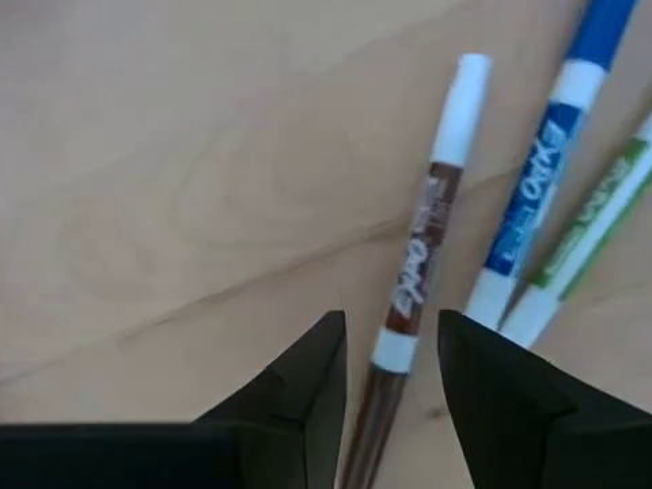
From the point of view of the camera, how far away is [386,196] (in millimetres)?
115

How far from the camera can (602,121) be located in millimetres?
112

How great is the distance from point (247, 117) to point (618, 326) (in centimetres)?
11.4

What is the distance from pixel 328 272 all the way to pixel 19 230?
0.081 meters

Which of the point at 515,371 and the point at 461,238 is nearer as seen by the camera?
the point at 515,371

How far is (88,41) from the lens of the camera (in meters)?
0.112

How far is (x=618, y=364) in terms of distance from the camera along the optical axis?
0.385ft

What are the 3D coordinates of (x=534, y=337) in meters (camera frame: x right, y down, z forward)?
(0.056, 0.025, 0.115)

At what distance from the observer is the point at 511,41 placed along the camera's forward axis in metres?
0.110

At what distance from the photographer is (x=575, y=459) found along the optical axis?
0.050m

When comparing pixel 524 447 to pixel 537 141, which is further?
pixel 537 141

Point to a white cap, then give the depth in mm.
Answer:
[462,112], 111 mm

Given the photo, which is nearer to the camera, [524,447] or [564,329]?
[524,447]

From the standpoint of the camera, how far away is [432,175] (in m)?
0.114

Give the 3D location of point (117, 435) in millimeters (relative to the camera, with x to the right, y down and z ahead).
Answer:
(-17, 16, 36)

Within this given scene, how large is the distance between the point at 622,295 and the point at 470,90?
6.9 centimetres

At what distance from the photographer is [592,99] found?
107 mm

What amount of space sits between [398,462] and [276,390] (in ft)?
0.241
